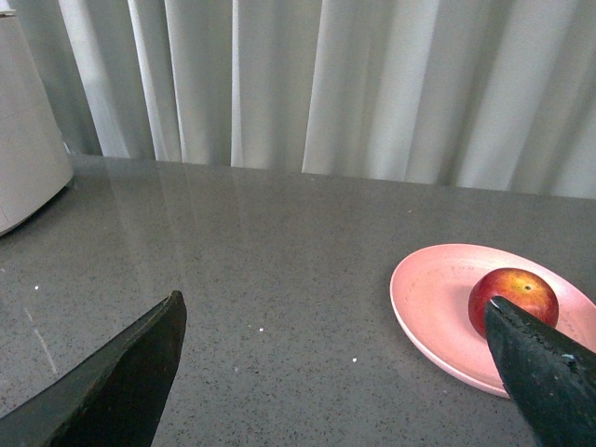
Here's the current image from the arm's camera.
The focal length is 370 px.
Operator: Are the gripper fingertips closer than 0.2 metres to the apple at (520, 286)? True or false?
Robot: false
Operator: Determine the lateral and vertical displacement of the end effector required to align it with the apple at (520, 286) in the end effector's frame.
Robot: 0.210 metres right; 0.160 metres down
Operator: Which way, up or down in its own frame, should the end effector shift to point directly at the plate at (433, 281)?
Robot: down
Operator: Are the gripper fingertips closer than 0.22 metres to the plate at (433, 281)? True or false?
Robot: false
